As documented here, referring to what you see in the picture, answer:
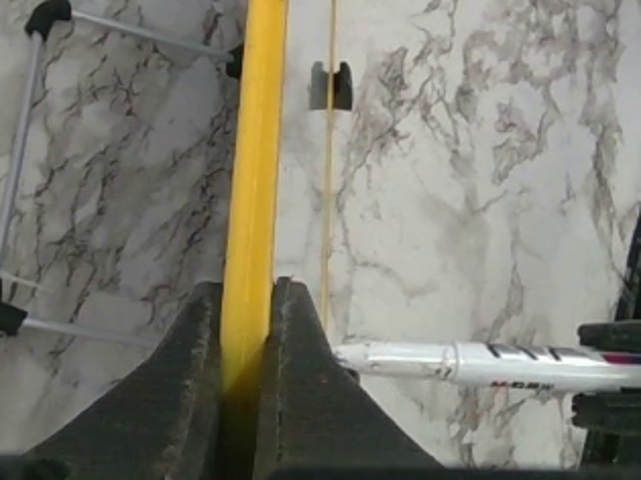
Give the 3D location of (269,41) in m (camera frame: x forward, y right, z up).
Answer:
(0.134, -0.008, 0.030)

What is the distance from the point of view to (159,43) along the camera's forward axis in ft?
1.43

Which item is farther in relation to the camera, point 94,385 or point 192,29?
point 192,29

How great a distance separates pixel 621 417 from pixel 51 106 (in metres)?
0.29

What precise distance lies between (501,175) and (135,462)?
496 mm

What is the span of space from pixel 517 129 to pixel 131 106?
27.2 centimetres

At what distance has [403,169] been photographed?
1.655ft

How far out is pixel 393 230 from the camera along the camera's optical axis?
19.05 inches

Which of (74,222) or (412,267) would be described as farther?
(412,267)

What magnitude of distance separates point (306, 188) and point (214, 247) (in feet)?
0.22

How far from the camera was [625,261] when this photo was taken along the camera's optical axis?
0.59 meters

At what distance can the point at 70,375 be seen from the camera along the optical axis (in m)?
0.35

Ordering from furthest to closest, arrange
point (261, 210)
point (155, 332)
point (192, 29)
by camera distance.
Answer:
1. point (192, 29)
2. point (155, 332)
3. point (261, 210)

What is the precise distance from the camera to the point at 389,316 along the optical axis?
460 millimetres

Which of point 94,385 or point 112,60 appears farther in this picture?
point 112,60

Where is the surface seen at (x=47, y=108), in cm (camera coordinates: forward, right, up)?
(39.0, -12.3, 5.9)

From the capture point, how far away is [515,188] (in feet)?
1.81

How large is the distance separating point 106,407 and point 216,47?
0.39 metres

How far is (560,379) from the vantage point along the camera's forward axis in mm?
203

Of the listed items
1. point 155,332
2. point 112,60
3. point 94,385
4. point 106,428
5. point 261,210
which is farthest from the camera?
point 112,60

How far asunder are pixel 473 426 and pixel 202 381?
38.8cm

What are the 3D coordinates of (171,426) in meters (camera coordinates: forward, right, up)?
(0.085, -0.014, -0.018)

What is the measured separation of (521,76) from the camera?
60.0 centimetres
